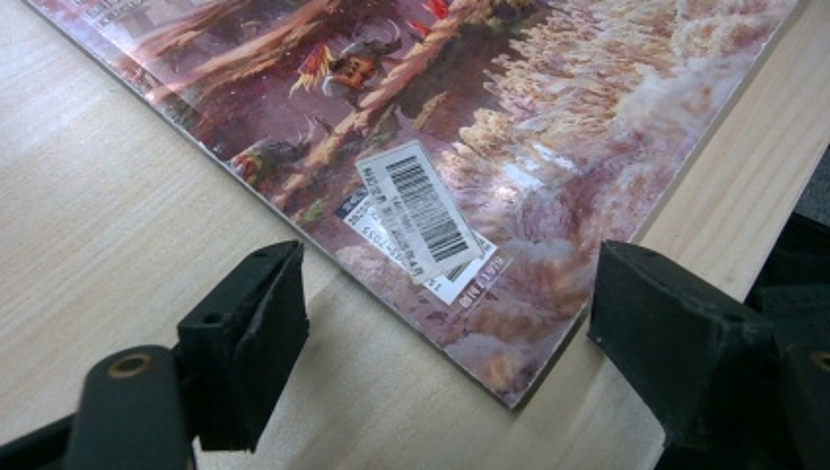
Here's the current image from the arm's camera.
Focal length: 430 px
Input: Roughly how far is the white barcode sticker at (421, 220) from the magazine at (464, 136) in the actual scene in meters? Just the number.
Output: 0.030
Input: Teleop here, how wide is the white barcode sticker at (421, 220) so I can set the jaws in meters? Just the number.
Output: 0.019
